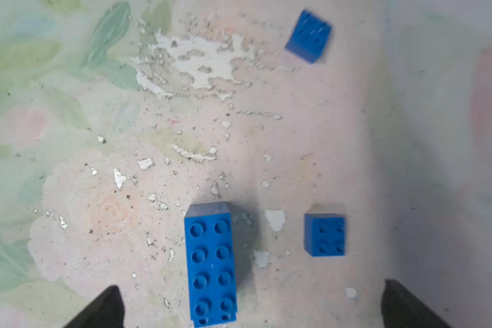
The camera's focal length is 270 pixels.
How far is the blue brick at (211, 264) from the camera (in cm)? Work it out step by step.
True span ≈ 3.1 cm
Opposite edges: (187, 266), (234, 263)
Span in the image = √((234 - 187)² + (266 - 263)²) = 47 px
Distance from the camera = focal length × true span / span in the image = 270 × 3.1 / 47 = 17.8 cm
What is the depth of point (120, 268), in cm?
21.9
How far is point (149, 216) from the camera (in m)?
0.225
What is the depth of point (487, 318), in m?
0.269
